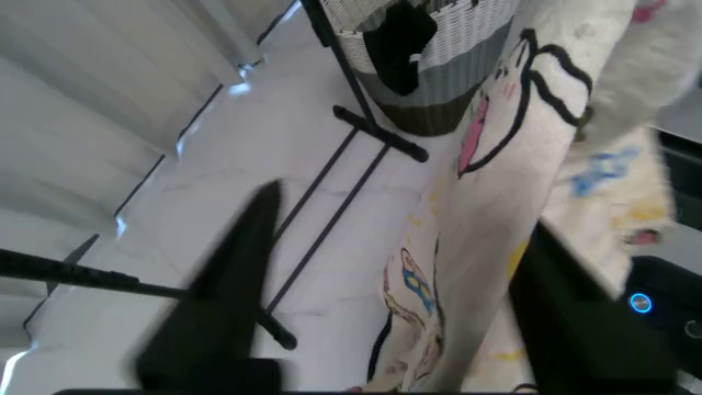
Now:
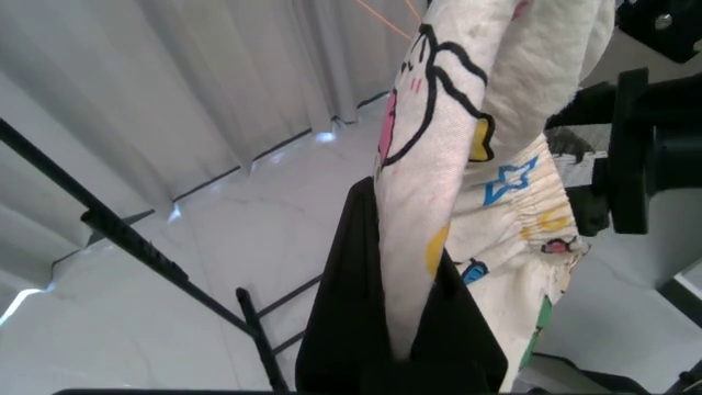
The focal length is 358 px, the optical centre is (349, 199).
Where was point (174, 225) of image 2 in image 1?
[125, 238]
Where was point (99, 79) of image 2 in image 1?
out of view
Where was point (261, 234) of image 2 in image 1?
[213, 210]
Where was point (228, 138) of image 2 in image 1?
[136, 129]
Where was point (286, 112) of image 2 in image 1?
[185, 78]
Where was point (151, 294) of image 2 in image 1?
[134, 310]
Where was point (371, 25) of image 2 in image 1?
out of view
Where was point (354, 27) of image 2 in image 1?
out of view
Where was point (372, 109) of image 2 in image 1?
[272, 41]
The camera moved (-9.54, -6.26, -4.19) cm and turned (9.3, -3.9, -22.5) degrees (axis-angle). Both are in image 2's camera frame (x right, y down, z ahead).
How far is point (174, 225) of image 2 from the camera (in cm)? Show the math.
Same point in image 1: (125, 238)
Lens distortion: small
Corrected for the turn = (125, 238) rotated by (-9.3, 3.9, 22.5) degrees = (146, 211)
Disparity in x = 146 - 174 = -28 px
Pixels from centre = 146 - 349 = -203 px
Depth = (focal length · move right - pixels from centre · move ahead) / disparity = (358 · (-9.54) - (-203) · (-4.19)) / (-28) = (-3415.32 - 850.57) / (-28) = -4265.89 / (-28) = 152.4 cm
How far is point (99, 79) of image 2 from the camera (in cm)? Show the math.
Same point in image 1: out of view, so can't triangulate
Depth by eye ≈ 113.3 cm
